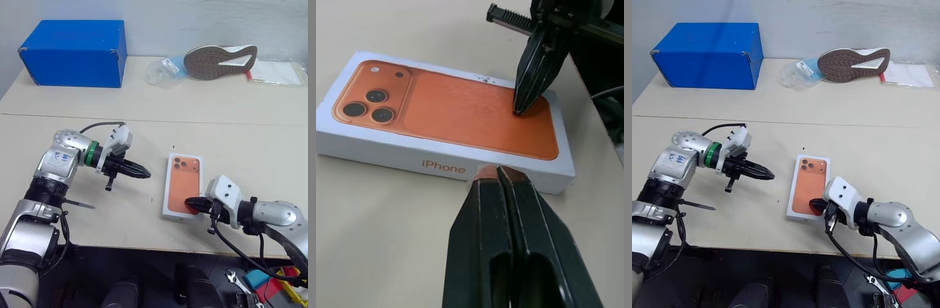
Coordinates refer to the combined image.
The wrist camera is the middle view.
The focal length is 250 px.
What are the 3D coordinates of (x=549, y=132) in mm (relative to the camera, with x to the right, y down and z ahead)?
(60, -16, 193)

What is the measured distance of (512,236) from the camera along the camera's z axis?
6.2 cm

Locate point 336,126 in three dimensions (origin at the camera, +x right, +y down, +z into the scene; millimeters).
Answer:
(-84, -17, 158)

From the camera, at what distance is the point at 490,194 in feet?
0.237

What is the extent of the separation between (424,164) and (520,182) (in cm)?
10.6

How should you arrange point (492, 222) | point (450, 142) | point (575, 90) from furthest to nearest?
point (575, 90), point (450, 142), point (492, 222)

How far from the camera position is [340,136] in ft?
0.510

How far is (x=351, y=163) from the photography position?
0.592 ft

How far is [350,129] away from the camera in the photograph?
15.8 cm

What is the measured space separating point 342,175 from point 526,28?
0.620ft

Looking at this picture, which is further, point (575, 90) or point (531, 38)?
point (575, 90)

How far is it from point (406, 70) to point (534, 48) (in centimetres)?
10.2

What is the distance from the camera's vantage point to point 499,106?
7.83 inches

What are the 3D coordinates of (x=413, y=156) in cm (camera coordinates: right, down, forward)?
(-3.7, 0.2, 16.5)

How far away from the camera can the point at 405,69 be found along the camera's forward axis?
20.3cm

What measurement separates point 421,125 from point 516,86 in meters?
0.082

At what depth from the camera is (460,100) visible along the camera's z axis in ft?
0.638

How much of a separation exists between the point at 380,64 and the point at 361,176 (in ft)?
0.298

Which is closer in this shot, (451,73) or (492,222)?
(492,222)

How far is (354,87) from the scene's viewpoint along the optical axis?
0.181 meters

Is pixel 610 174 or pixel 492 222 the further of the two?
pixel 610 174

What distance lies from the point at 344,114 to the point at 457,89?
8.4cm

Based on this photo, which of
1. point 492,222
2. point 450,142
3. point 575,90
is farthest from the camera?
point 575,90
